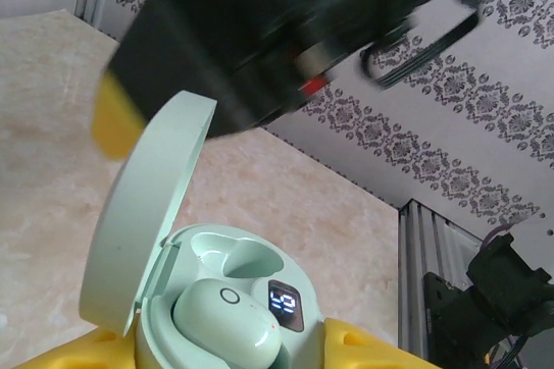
Determine the length of the seated earbud at 217,317. Answer in millimeters.
Roughly 21 mm at its longest.
How far is the seated earbud at 217,317 located from the charging case at 140,267, in millimeters?
Looks like 17 mm.
Not the length, the width: how wide is the seated earbud at 217,317, in millimeters?
The seated earbud at 217,317: about 14 mm.
